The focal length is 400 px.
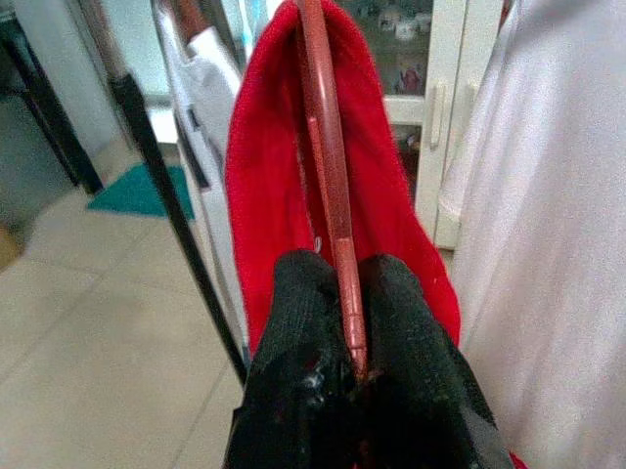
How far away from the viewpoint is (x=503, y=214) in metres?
0.349

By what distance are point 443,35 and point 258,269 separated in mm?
777

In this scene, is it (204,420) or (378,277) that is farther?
(204,420)

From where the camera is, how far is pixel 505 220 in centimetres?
35.1

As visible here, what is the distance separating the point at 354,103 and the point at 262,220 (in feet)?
0.157

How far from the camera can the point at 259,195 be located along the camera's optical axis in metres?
0.131

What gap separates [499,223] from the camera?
0.356 meters

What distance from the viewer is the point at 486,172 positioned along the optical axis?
0.351 metres

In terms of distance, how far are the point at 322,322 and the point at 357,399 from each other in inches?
0.53

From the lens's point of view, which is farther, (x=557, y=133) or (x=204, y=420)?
(x=204, y=420)

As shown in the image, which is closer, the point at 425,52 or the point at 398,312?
the point at 398,312

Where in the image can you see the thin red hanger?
[327,185]

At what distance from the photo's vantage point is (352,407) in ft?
0.205

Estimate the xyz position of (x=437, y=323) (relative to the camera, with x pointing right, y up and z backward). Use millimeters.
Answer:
(21, -16, -68)

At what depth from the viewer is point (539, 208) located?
1.061 feet

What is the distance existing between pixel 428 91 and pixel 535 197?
0.570 m

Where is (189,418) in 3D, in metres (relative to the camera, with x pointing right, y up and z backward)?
(-0.274, -0.420, -0.866)

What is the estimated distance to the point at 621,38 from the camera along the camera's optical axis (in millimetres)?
239
